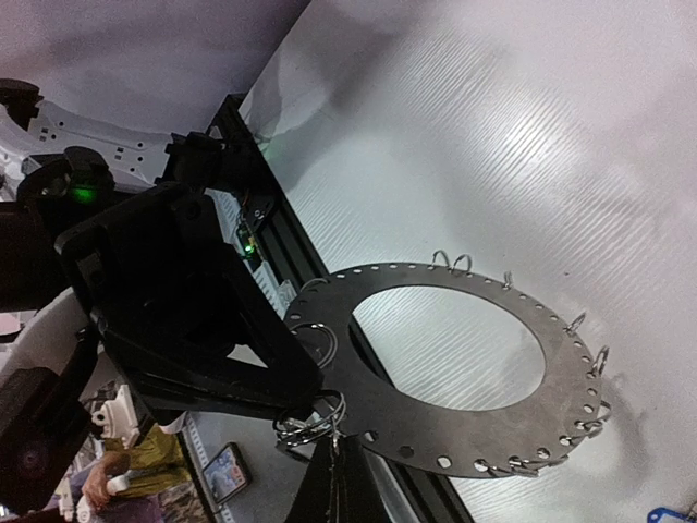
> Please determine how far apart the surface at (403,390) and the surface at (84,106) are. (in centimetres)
68.7 cm.
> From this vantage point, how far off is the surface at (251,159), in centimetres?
55.3 cm.
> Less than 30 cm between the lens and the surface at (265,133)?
No.
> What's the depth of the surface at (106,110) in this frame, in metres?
0.557 m.
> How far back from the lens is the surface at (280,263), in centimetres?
50.0 cm.
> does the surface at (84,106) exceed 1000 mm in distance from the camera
No.
